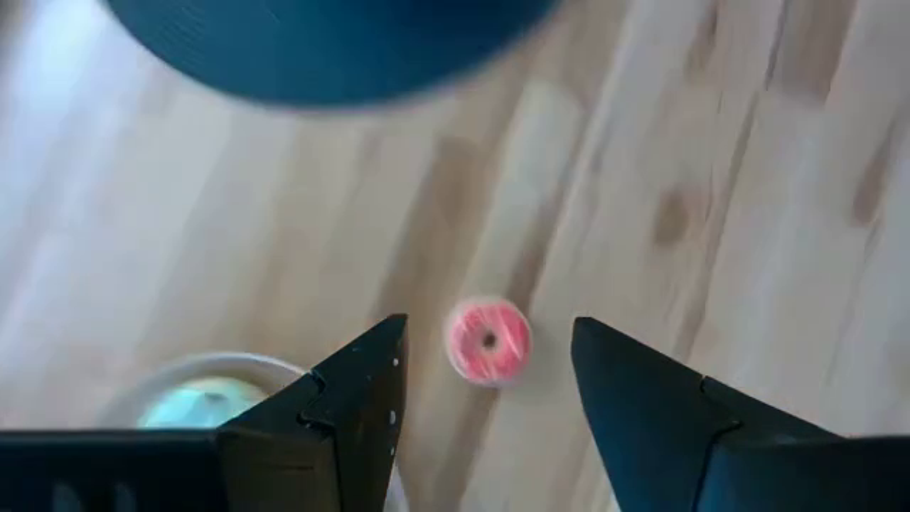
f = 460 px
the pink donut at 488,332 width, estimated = 5 cm
